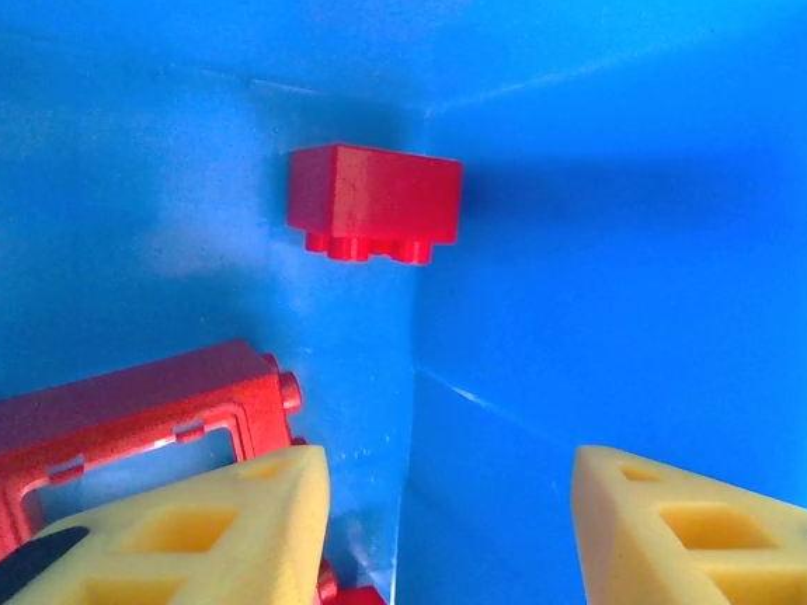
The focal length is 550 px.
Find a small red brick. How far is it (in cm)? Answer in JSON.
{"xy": [375, 201], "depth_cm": 11.5}
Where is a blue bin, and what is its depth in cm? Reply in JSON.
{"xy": [632, 142], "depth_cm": 9.6}
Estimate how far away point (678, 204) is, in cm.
8.9
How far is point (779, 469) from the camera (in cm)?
7.6
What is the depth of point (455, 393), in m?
0.141
